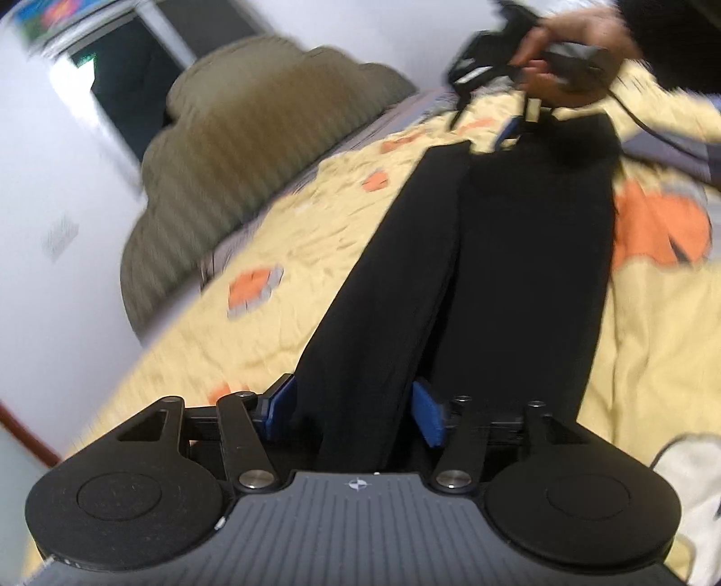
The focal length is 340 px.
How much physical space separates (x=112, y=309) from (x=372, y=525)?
1.50 meters

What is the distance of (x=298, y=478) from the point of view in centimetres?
6.1

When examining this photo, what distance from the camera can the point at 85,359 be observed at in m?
1.07

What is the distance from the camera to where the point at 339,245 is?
0.43 meters

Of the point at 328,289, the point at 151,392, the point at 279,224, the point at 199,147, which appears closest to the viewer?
the point at 328,289

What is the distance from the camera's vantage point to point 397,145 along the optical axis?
78.0 cm

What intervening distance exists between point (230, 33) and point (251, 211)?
1.13 m

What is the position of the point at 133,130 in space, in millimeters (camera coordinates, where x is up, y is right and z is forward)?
(810, -1040, 1159)

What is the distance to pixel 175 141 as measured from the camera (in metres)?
1.19

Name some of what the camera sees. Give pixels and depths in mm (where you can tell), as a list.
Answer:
- yellow bedspread (288, 252)
- brown padded headboard (235, 149): 1365 mm

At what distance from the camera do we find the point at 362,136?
1.51m

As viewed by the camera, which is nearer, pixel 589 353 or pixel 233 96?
pixel 589 353

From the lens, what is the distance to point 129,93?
1.11 meters

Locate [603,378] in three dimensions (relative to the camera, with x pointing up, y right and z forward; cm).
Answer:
(-3.1, 10.4, 11.3)

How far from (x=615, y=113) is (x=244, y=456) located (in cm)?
50.4

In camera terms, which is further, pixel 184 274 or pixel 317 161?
pixel 317 161

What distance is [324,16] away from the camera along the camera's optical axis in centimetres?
164.6

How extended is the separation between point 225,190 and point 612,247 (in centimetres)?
149.5
